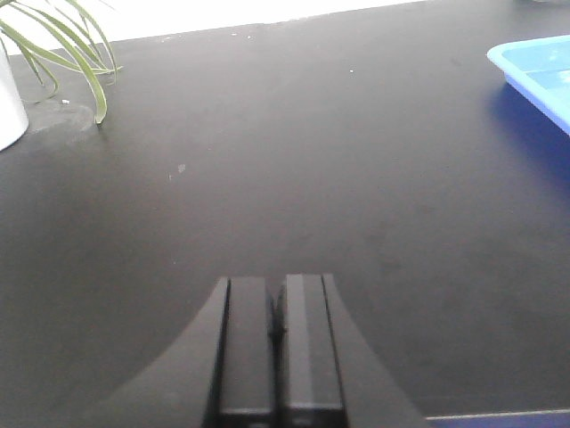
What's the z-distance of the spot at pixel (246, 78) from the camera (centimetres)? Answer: Approximately 60.1 centimetres.
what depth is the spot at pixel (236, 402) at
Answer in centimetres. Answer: Approximately 7.7 centimetres.
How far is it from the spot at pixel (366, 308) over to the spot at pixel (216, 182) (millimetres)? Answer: Approximately 191 millimetres.
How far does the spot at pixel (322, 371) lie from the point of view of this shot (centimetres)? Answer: Approximately 8.1 centimetres.
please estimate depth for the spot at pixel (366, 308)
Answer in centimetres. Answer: Approximately 26.6 centimetres.
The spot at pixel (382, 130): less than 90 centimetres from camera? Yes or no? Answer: Yes.
